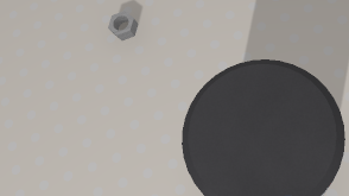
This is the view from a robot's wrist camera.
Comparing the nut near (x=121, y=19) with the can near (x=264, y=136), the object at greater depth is the nut.
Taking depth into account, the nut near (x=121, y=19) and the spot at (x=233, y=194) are 0.212 m apart.
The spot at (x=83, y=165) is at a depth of 0.322 m.
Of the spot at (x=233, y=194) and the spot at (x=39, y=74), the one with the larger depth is the spot at (x=39, y=74).
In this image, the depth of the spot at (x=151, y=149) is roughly 0.310 m.
